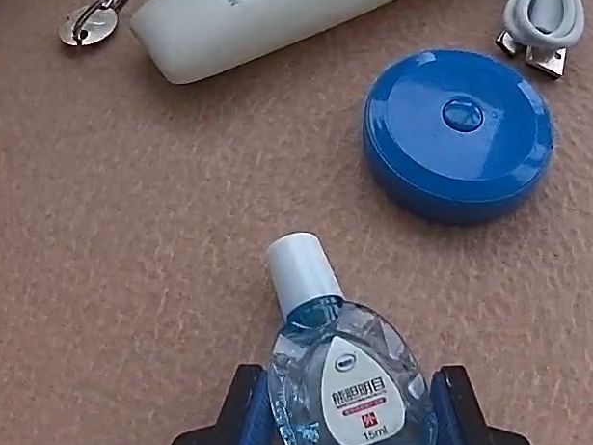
Prompt: Would tapping the round blue case at (458, 136) from the left move it closer to the middle of the image?
Response: No.

Prompt: Where would the round blue case at (458, 136) land, bottom or top, once the image is given a quarter-turn clockwise?
Response: Bottom.

